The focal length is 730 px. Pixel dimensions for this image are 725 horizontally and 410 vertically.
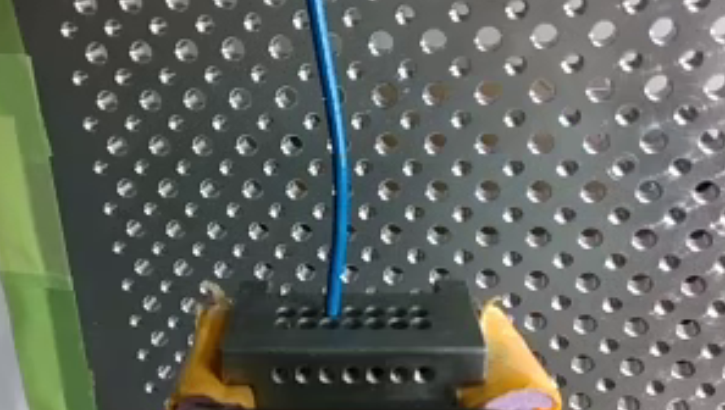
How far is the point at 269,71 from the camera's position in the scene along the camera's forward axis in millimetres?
296

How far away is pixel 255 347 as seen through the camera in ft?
0.38

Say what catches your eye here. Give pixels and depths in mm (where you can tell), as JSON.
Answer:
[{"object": "black connector", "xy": [352, 342], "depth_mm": 116}, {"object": "blue cable", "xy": [338, 157]}]

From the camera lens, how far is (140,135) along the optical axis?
31.8 centimetres

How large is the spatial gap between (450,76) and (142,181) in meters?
0.14

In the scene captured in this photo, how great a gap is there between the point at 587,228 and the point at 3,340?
29.9 centimetres

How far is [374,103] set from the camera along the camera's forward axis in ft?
0.96

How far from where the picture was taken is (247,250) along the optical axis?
0.33m

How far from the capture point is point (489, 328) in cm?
12.7

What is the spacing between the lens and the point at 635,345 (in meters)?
0.32

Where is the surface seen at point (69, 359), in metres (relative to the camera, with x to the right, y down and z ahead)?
(-0.153, 0.081, 0.377)

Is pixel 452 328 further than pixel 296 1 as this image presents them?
No

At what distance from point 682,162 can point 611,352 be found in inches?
3.46

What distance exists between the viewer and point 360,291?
0.33 meters

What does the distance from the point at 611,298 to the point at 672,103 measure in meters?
0.09

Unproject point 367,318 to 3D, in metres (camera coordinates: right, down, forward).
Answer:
(0.001, 0.019, 0.122)

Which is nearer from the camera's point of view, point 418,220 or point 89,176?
point 418,220

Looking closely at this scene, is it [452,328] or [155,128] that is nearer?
[452,328]
